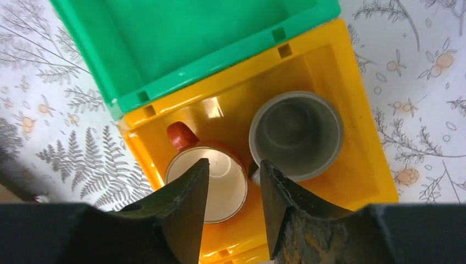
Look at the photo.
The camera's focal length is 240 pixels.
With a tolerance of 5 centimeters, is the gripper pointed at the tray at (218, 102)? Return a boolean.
True
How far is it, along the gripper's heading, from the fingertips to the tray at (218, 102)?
In the gripper's forward direction, the gap from the tips to the tray at (218, 102) measures 8.1 centimeters.
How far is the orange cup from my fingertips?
The distance from the fingertips to the orange cup is 4.0 centimeters.
